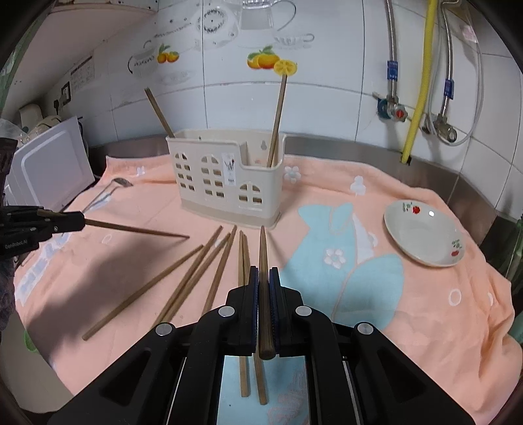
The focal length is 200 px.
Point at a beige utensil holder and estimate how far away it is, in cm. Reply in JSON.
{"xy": [224, 179], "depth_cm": 29.2}
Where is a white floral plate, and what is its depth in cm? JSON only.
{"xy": [427, 235], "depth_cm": 29.3}
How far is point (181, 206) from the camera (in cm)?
38.4
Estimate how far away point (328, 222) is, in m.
0.344
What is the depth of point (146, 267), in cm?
26.2
